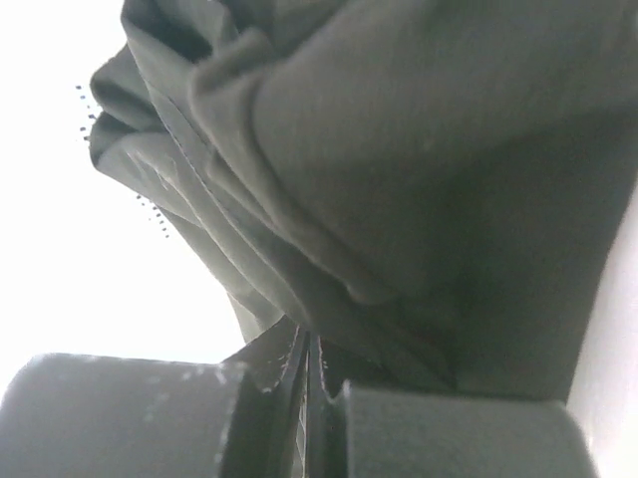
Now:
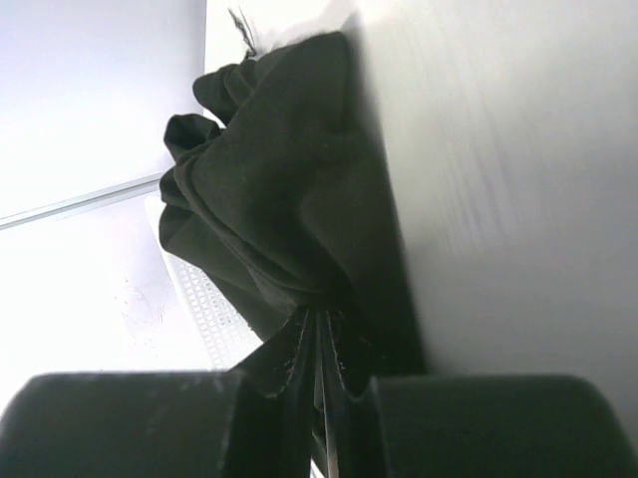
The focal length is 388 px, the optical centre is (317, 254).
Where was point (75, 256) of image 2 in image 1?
out of view
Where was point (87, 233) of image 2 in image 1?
out of view
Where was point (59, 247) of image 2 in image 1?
out of view
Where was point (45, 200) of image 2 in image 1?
out of view
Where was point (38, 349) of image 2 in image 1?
out of view
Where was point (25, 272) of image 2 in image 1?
out of view
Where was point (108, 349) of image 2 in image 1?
out of view
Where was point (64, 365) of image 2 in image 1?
out of view
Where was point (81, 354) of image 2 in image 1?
out of view
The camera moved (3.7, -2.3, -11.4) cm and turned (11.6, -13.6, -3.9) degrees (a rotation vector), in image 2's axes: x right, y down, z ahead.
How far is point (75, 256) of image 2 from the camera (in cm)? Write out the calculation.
In image 1: out of view, so can't triangulate
Estimated depth ~ 78.5 cm
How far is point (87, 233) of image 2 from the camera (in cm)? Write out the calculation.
In image 1: out of view, so can't triangulate
Estimated depth ~ 79.0 cm
